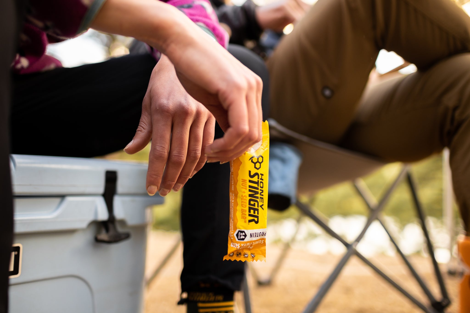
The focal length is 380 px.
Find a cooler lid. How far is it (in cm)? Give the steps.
Position in the image: (73, 176)
Endpoints: (12, 174), (145, 178)
Size in pixels = √((145 − 12)² + (178 − 174)²) = 133 px
Physical size ≈ 18.7 cm
Depth = focal length × physical size ÷ size in pixels = 380 × 18.7 ÷ 133 = 53.4 cm
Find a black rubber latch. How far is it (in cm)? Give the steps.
Position in the image: (111, 219)
Endpoints: (110, 171), (111, 243)
Size in pixels = √((111 − 110)² + (243 − 171)²) = 72 px
Physical size ≈ 11.0 cm
Depth = focal length × physical size ÷ size in pixels = 380 × 11.0 ÷ 72 = 58.1 cm
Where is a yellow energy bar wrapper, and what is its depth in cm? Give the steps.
Position in the image: (249, 202)
Endpoints: (243, 260), (264, 122)
Size in pixels = √((264 − 243)² + (260 − 122)²) = 140 px
Physical size ≈ 15.2 cm
Depth = focal length × physical size ÷ size in pixels = 380 × 15.2 ÷ 140 = 41.3 cm
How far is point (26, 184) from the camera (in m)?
0.496
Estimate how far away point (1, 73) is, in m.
0.302
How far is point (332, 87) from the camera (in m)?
0.738
